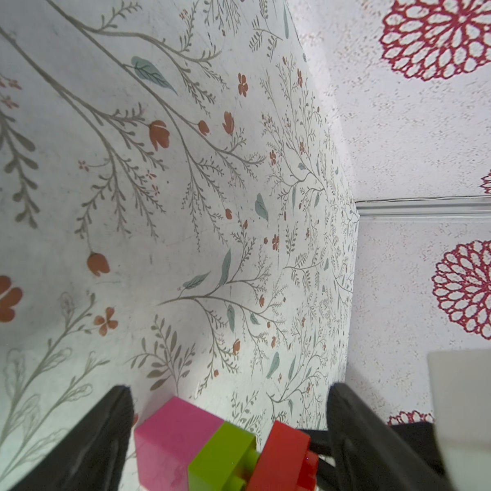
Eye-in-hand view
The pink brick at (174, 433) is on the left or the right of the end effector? left
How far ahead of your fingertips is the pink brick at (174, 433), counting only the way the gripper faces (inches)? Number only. 0.9
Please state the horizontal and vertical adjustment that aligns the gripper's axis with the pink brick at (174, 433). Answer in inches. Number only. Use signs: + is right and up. [-1.2, -2.2]
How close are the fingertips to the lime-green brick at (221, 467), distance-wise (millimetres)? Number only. 52
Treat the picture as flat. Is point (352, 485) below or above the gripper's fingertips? below
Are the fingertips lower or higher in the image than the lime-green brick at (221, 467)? higher
